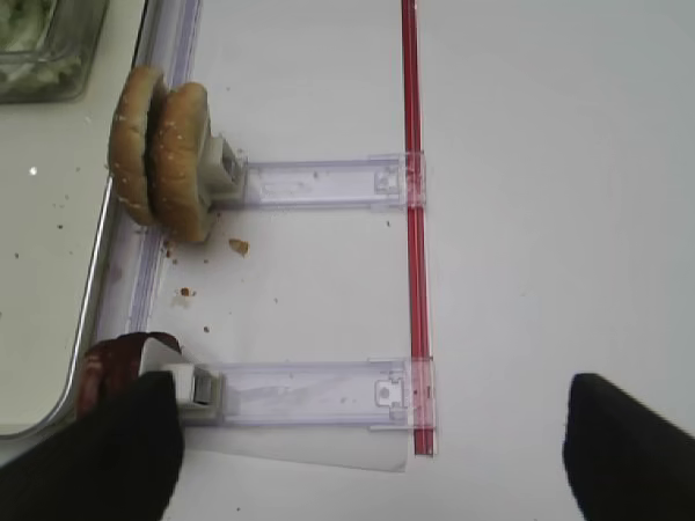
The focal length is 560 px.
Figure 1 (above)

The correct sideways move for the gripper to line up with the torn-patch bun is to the left.
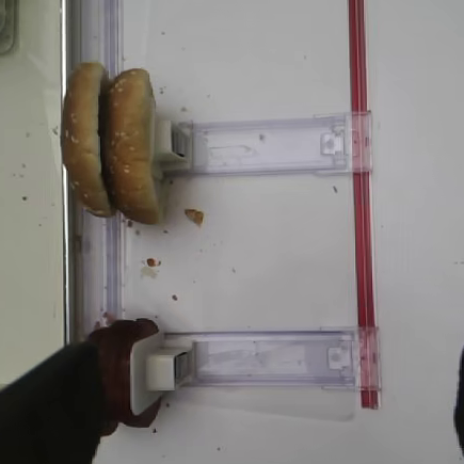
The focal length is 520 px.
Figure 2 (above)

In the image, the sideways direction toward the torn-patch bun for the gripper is left.
